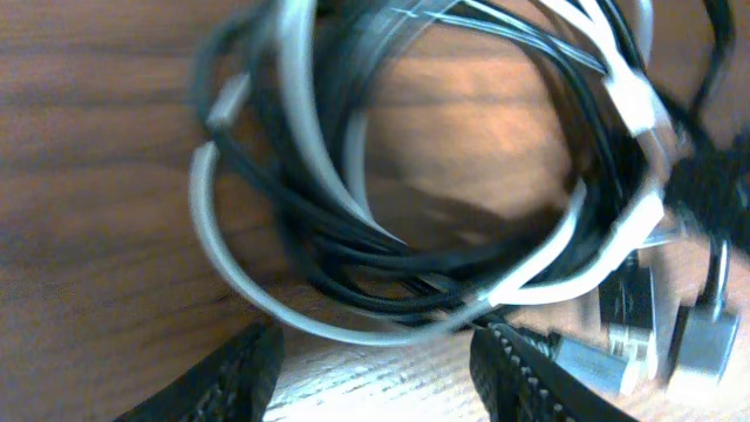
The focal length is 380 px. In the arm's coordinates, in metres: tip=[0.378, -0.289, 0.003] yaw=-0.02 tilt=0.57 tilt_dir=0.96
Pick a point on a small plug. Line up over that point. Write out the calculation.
Small plug: at (707, 333)
Where the gripper would land: (361, 334)
Gap right in the picture ≈ 0.108 m
Gap up in the picture ≈ -0.004 m
Picture right, in the arm's axes = (cos(yaw), sin(yaw)) = (cos(-0.02), sin(-0.02)) = (1.000, -0.020)
Picture up, in the arm's axes = (-sin(yaw), cos(yaw)) = (0.020, 1.000)
Move = gap right · picture right + gap up · picture up = 0.108 · (1.000, -0.020) + (-0.004) · (0.020, 1.000) = (0.108, -0.006) m
New position = tip + move = (0.378, -0.289) + (0.108, -0.006) = (0.486, -0.295) m
Length of the move = √(0.108² + (-0.006)²) = 0.108 m
Lined up already (within 0.02 m)? 0.108 ≥ 0.02, so no
